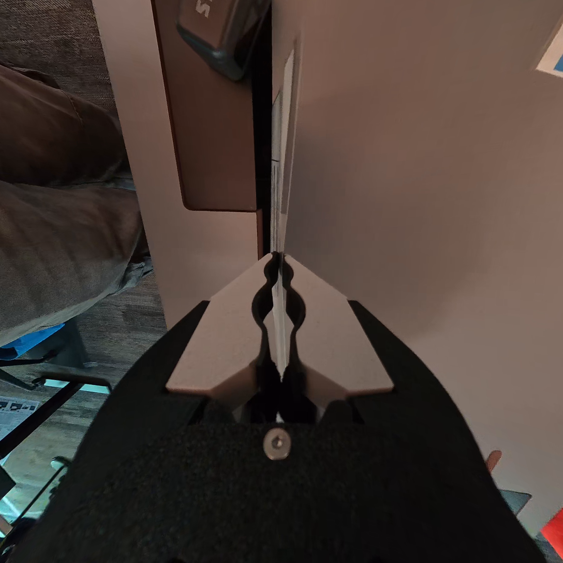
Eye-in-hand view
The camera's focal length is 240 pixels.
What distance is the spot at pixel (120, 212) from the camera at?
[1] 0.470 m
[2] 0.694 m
[1] 0.470 m
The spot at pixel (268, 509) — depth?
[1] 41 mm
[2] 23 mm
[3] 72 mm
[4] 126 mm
[1] 41 mm
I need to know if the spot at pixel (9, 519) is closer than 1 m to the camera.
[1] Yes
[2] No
[2] No
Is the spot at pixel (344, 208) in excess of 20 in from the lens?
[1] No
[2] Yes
[1] No
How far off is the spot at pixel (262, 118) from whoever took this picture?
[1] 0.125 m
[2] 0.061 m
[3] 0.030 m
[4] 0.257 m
[4] 0.257 m
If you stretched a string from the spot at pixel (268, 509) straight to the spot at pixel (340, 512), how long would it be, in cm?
1.2 cm
